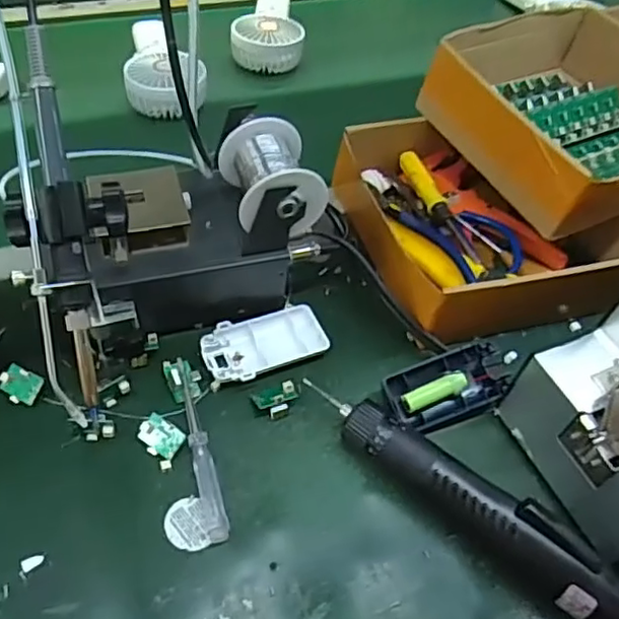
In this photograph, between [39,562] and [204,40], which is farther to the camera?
[204,40]

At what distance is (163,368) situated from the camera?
469 mm

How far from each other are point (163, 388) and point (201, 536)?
0.365 ft

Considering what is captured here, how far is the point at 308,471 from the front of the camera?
0.439 meters

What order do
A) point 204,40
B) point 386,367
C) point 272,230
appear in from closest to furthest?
point 272,230, point 386,367, point 204,40

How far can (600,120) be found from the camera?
58.7 cm

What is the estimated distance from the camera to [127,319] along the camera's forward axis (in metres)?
0.442

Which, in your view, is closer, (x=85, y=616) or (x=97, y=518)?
(x=85, y=616)

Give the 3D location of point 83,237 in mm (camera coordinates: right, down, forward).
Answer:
(-120, -38, 329)

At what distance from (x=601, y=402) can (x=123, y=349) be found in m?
0.309

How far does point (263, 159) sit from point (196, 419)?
192 mm

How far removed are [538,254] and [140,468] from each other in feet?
1.254

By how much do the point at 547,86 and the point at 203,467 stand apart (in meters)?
0.488

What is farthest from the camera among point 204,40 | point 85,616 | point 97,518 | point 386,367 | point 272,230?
point 204,40

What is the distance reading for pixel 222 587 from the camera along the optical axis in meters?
0.386

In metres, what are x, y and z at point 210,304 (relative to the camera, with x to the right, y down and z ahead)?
(-0.077, -0.004, 0.490)

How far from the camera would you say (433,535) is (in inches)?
16.76

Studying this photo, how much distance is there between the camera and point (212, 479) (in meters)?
0.417

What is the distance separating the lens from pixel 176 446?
1.410ft

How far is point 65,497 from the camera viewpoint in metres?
0.408

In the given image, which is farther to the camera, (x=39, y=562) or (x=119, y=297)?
(x=119, y=297)

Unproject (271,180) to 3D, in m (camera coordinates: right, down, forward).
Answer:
(-0.026, -0.087, 0.422)

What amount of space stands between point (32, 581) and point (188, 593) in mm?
93
